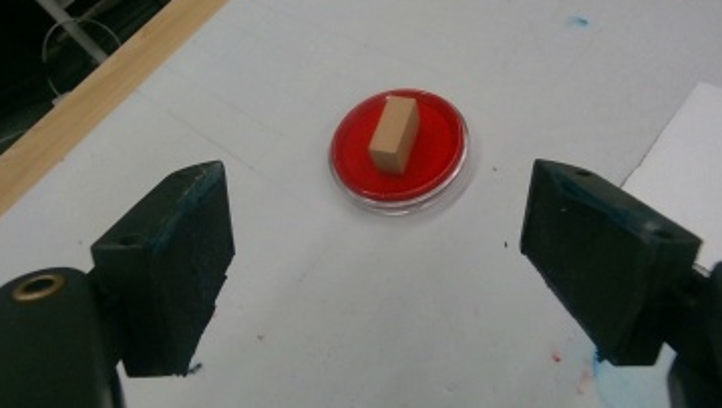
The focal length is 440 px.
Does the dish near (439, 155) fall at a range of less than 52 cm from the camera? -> Yep
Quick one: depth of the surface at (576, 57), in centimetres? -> Roughly 26.5 cm.
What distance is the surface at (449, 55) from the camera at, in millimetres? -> Roughly 291 mm.
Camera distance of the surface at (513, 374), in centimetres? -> The camera is 19.2 cm from the surface at (513, 374).
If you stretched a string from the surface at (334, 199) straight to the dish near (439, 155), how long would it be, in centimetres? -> ~6.6 cm
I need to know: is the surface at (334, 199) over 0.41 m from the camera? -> Nope
